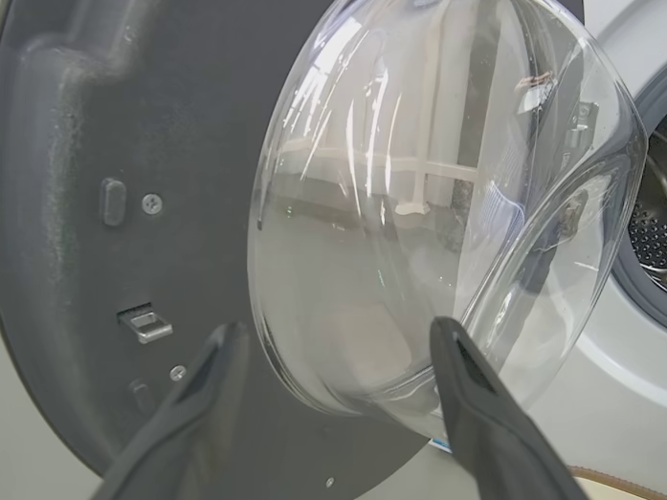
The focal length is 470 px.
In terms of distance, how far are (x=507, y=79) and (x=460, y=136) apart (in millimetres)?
39

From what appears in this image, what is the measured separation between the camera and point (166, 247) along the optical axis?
0.157 m

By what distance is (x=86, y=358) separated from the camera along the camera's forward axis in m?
0.147

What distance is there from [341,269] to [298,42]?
0.090 metres

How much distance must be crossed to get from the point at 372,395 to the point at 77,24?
0.181 m

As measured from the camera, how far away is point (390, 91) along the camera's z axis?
186mm

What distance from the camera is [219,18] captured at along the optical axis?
0.146m

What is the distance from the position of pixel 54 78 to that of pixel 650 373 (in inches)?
23.16

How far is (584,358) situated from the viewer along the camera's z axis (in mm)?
509

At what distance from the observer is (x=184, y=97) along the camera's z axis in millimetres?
145

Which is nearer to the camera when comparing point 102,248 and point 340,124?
point 102,248

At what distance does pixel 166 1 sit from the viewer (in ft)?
0.437

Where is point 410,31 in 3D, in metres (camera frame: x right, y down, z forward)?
(0.031, -0.089, 0.187)

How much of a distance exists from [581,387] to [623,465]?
0.365ft

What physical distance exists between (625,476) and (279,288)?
1.834ft

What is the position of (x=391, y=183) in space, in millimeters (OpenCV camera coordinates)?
(24, -27, 188)

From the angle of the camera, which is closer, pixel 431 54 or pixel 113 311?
pixel 113 311

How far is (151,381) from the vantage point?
169 millimetres

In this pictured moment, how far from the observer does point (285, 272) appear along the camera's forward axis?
0.197 meters

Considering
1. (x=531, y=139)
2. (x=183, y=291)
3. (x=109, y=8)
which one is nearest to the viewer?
(x=109, y=8)

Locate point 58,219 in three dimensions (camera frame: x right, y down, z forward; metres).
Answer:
(-0.076, -0.009, 0.131)

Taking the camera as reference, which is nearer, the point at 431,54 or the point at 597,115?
the point at 431,54

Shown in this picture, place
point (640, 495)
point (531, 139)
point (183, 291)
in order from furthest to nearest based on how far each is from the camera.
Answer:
point (640, 495) > point (531, 139) > point (183, 291)
